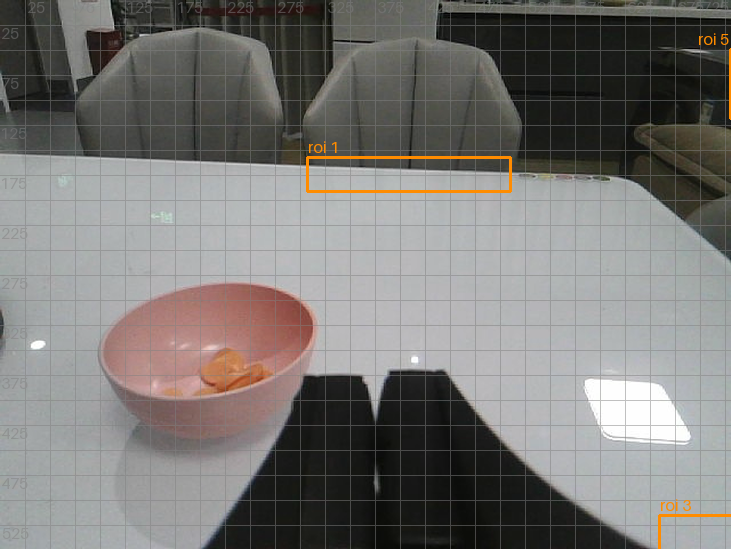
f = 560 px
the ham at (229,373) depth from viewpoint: 40.3 cm.
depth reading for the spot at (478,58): 126.3 cm.
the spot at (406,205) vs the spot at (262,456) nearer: The spot at (262,456).
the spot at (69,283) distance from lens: 54.4 cm.
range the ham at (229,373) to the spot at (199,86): 111.9 cm.
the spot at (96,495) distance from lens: 32.0 cm.
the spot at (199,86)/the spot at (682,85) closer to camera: The spot at (199,86).
